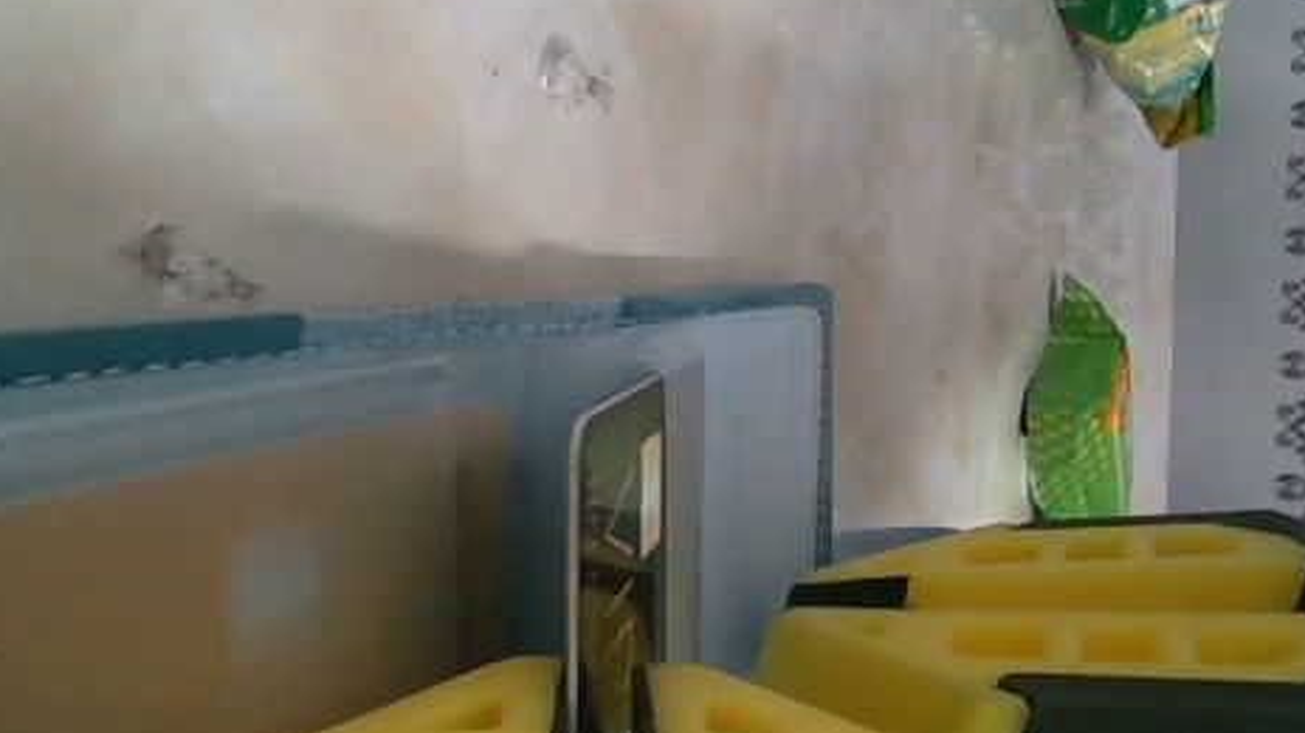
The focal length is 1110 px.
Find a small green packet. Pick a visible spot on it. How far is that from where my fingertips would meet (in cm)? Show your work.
Where the fingertips would meet: at (605, 716), depth ≈ 9.4 cm
Small green packet: at (1080, 449), depth ≈ 28.0 cm
Forward = object depth − fingertip depth = 28.0 − 9.4 = 18.6 cm
Right of the fingertips ≈ 12.2 cm
Down from the fingertips ≈ 0.1 cm
Straight-line distance = √(forward² + right² + down²) = √(18.6² + 12.2² + 0.1²) = 22.2 cm
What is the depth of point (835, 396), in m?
0.188
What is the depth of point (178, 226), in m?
0.085
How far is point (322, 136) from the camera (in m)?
0.096
